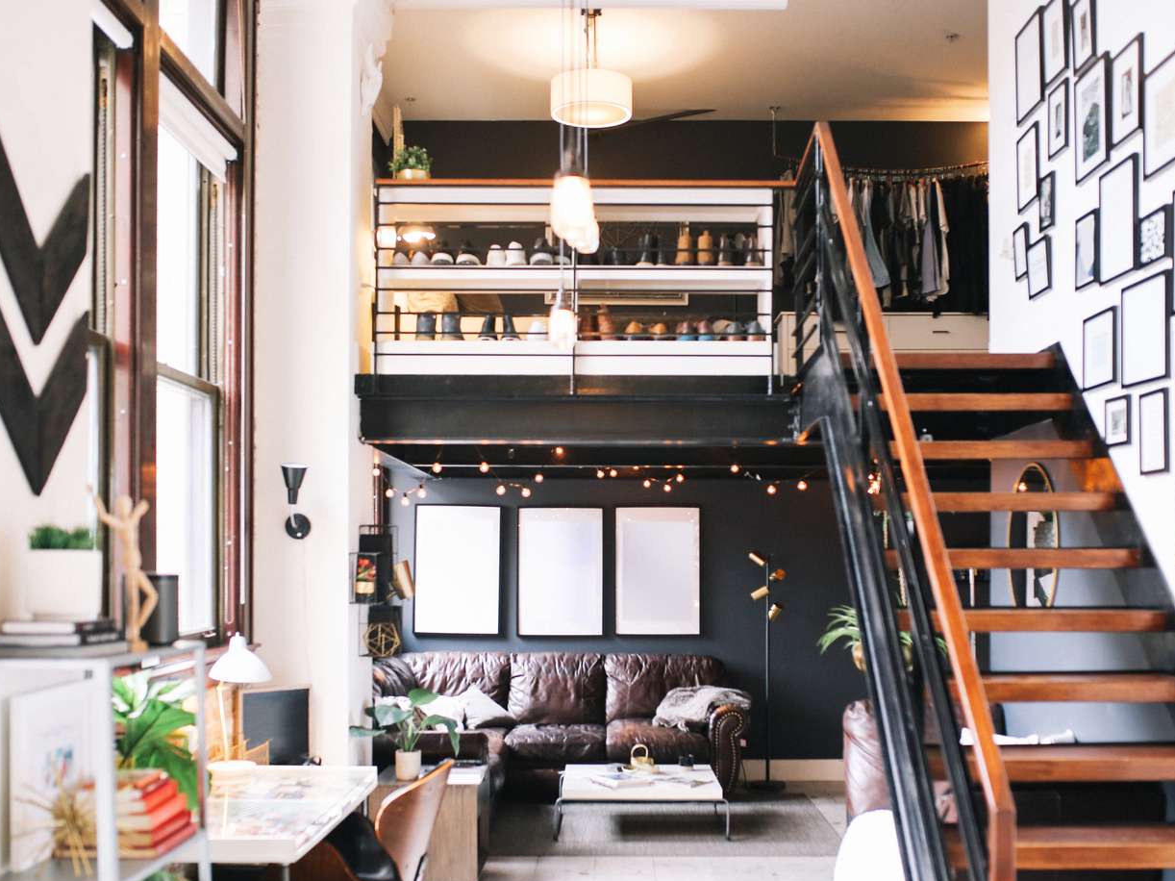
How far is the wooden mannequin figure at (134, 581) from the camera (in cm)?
260.7
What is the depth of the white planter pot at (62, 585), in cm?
251.8
